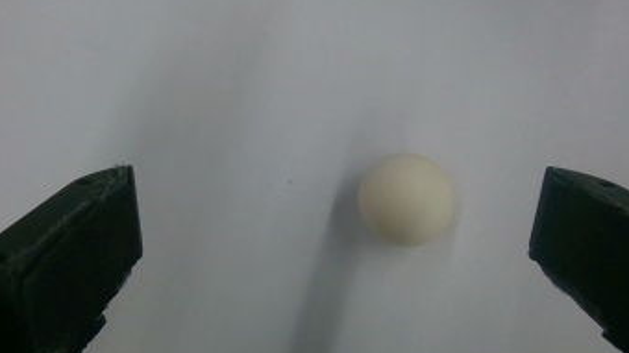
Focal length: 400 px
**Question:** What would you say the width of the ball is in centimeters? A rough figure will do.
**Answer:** 4 cm

